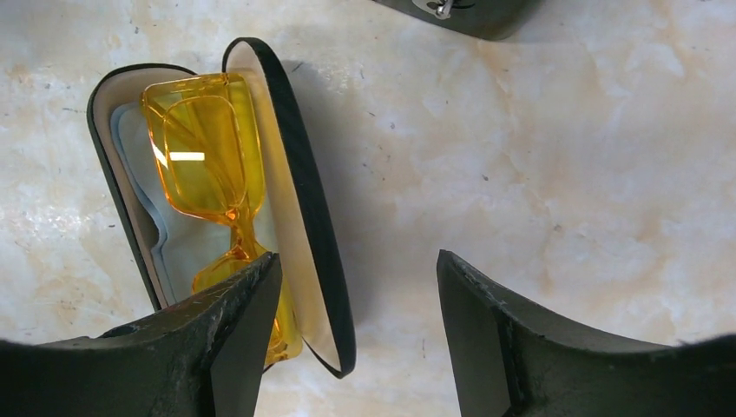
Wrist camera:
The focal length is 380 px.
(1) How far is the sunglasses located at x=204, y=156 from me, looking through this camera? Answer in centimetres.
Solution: 16.2
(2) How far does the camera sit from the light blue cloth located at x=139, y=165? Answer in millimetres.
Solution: 163
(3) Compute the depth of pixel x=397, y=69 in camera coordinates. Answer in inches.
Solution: 7.3
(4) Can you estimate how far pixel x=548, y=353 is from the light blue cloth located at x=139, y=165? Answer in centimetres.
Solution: 17.0
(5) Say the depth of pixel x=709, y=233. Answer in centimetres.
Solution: 19.2
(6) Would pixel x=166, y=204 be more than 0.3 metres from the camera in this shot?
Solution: Nope.
